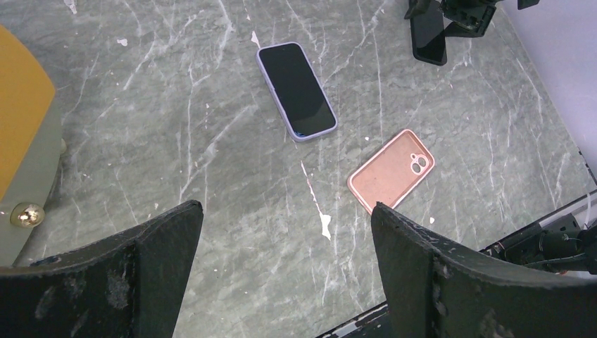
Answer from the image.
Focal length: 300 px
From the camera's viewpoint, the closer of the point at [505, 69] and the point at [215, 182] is the point at [215, 182].
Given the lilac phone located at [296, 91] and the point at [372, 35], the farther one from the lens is the point at [372, 35].
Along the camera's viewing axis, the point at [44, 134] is 26.8 cm out.
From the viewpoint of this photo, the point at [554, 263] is 47.8 cm away.
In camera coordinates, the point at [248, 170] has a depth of 39.9 cm.
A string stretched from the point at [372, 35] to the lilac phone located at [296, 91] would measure 20.5 cm.
